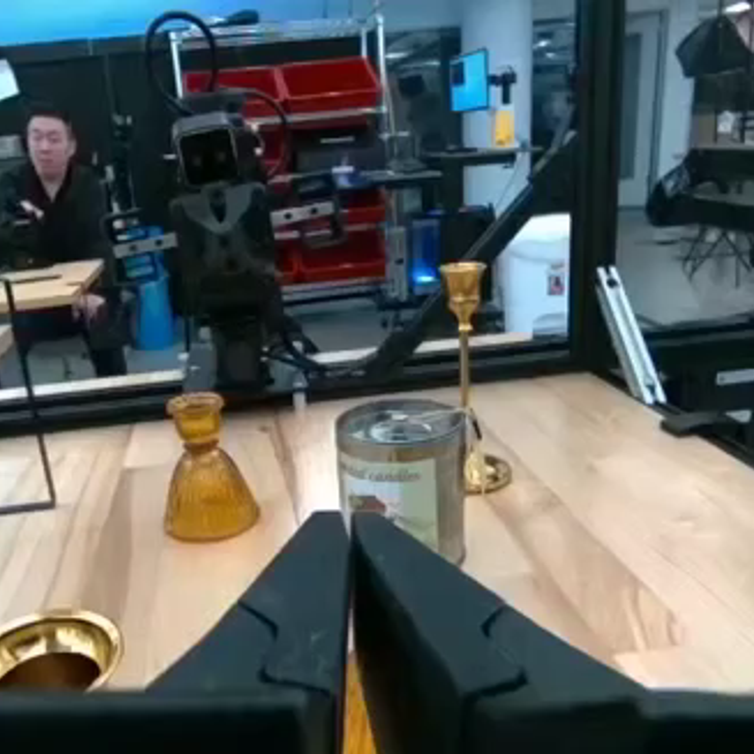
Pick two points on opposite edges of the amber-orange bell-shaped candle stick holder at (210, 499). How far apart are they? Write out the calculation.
True size ≈ 10.2 cm
Edge pixels: (210, 393), (210, 540)
Size in the image = 540 − 393 = 147 px
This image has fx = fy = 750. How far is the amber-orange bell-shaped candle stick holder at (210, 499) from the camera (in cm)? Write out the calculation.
Distance = focal length × true size ÷ size in the image = 750 × 10.2 ÷ 147 = 52.0 cm
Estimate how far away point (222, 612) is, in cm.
43.2
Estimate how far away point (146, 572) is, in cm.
48.0
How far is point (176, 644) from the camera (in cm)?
40.7
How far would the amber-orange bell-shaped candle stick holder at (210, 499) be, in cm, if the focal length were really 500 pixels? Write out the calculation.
Distance = focal length × true size ÷ size in the image = 500 × 10.2 ÷ 147 = 34.7 cm
